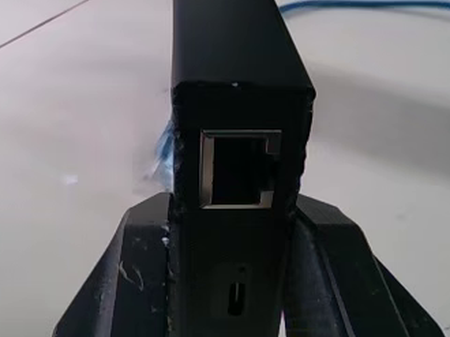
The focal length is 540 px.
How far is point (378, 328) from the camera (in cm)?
6.3
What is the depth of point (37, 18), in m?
0.349
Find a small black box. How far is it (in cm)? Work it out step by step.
Location: (244, 94)
Endpoints: (175, 164), (303, 166)
Size in the image = √((303 − 175)² + (166 − 164)²) = 128 px
True size ≈ 1.9 cm
Depth = focal length × true size ÷ size in the image = 540 × 1.9 ÷ 128 = 8.0 cm
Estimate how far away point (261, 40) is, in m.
0.088
